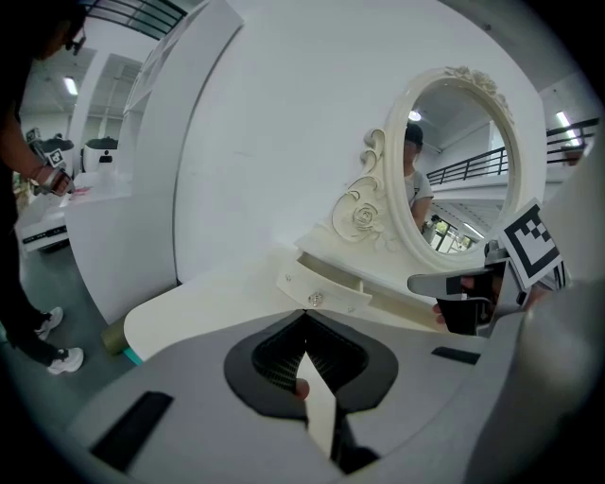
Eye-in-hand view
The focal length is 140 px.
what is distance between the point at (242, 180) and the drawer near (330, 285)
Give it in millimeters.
472 mm
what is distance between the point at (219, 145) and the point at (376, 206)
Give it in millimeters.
630 mm
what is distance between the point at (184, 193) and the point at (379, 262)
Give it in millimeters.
913 mm
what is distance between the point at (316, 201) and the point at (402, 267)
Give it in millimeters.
314 mm
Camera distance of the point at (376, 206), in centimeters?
33.9 cm
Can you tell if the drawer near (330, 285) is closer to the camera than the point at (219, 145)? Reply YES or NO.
YES
